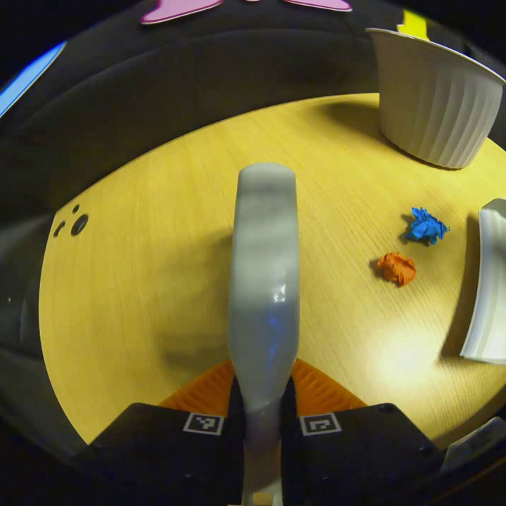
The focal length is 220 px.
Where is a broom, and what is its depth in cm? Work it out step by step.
Position in the image: (263, 280)
Edges: (228, 334), (299, 334)
Apparent size = 299 - 228 = 71 px
Physical size ≈ 3.2 cm
Depth = focal length · physical size / apparent size = 220 · 3.2 / 71 = 9.9 cm
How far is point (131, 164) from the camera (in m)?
0.322
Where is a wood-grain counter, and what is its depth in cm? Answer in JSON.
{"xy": [140, 295], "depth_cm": 20.7}
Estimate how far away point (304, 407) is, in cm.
7.6
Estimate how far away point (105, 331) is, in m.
0.198
